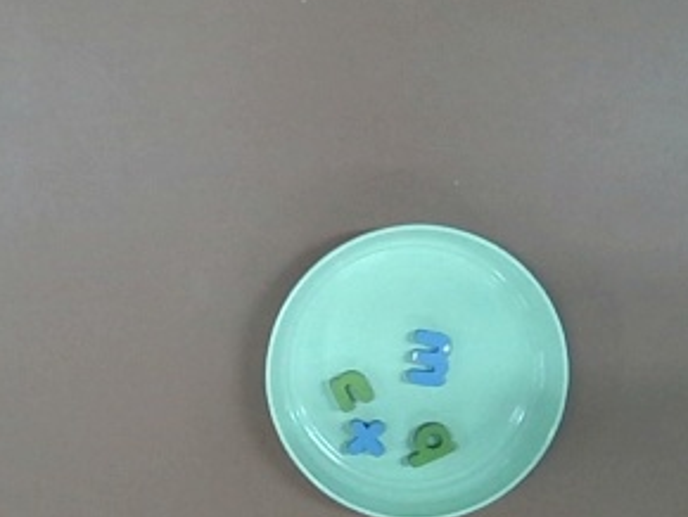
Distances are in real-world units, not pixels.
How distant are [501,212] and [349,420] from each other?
6.94 inches

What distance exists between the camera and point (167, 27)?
61.0cm

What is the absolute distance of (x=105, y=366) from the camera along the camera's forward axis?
62.1 cm

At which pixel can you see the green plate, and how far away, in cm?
[508,297], 63.8 cm

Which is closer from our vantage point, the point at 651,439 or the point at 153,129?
the point at 153,129

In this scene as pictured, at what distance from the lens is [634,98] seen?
64.9 centimetres

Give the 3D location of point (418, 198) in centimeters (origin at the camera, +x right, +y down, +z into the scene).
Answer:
(4.9, -4.1, 63.8)

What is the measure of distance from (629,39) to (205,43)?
28.6 centimetres

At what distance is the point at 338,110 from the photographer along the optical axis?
627 millimetres

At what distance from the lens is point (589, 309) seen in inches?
25.84

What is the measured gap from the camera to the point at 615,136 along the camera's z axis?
2.132 ft

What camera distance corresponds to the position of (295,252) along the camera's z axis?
0.631 m

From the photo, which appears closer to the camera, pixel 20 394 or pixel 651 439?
pixel 20 394

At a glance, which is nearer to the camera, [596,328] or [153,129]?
[153,129]

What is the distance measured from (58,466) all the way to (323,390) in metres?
0.193

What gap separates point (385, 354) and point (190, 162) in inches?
7.34

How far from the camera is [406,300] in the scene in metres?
0.636

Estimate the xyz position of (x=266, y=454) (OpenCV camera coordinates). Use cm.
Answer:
(-5.5, 13.6, 63.8)
